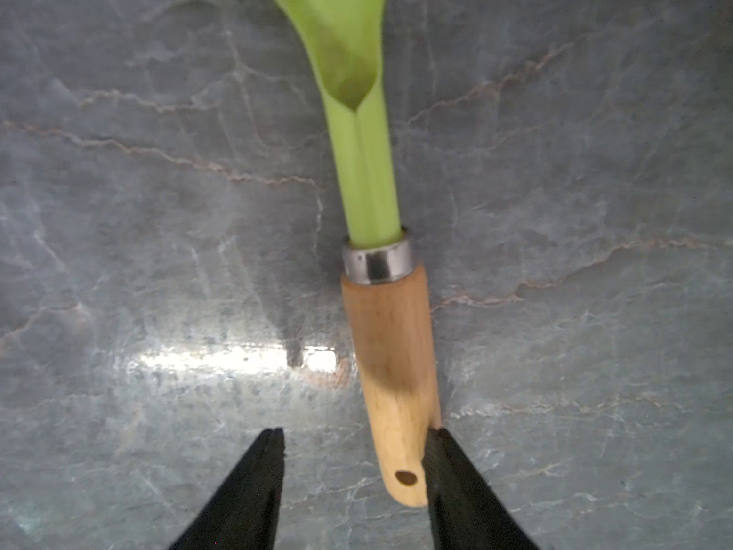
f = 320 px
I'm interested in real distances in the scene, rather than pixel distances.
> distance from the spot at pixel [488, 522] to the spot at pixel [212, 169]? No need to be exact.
10 centimeters
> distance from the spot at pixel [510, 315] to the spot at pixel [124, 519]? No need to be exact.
18 centimeters
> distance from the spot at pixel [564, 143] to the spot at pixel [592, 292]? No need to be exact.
5 centimeters
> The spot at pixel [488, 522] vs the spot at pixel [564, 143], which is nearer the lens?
The spot at pixel [488, 522]
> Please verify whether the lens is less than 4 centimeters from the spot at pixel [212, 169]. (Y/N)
N
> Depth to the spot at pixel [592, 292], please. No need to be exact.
11 centimeters
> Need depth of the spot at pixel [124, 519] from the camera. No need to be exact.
13 centimeters
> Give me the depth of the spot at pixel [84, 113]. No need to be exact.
7 centimeters
